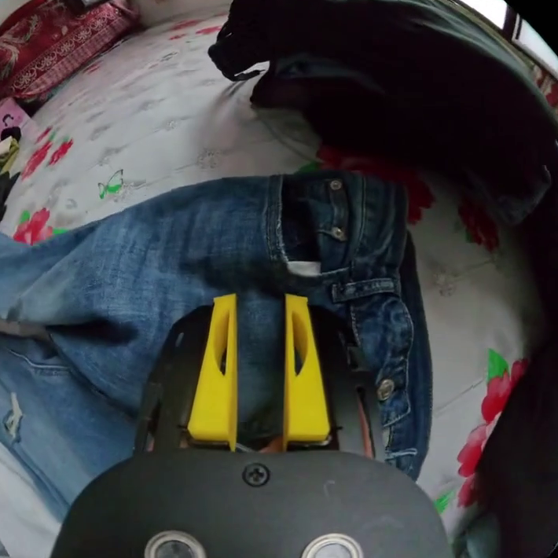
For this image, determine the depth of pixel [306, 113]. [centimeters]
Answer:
roughly 23.7 cm
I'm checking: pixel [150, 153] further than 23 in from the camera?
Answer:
no
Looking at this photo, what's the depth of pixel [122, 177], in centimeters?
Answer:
roughly 22.9 cm
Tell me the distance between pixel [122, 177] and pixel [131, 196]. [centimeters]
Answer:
roughly 4.9 cm
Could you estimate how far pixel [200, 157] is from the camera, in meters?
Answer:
roughly 0.233 m
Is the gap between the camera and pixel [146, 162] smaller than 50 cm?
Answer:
yes
